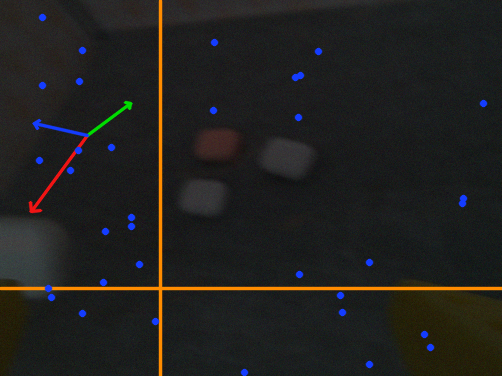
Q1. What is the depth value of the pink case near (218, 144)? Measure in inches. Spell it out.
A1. Nineteen inches.

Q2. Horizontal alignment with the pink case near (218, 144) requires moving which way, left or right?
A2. Right.

